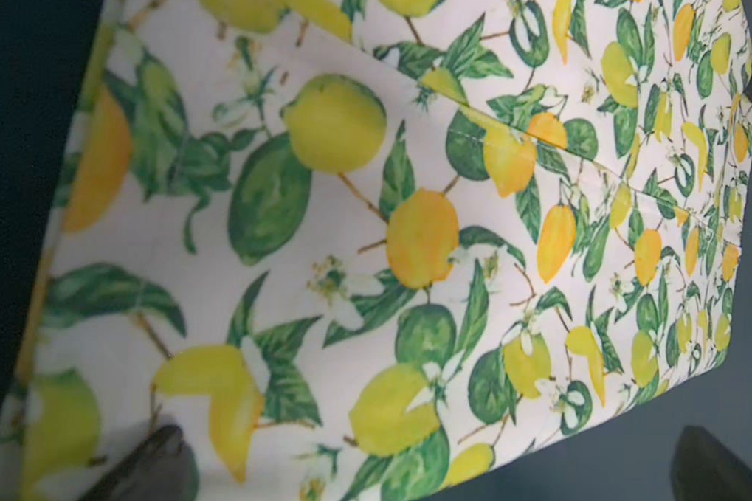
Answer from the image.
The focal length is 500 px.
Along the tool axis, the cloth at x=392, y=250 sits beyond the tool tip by 4cm.
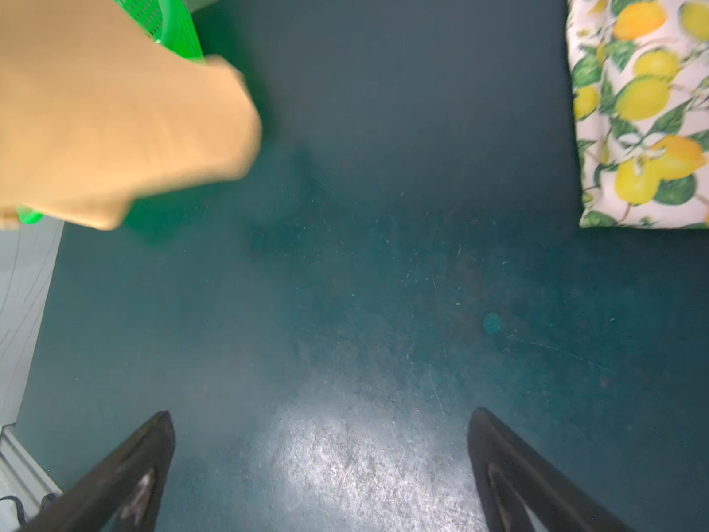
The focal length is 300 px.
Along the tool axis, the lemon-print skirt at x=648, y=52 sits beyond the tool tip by 14cm.
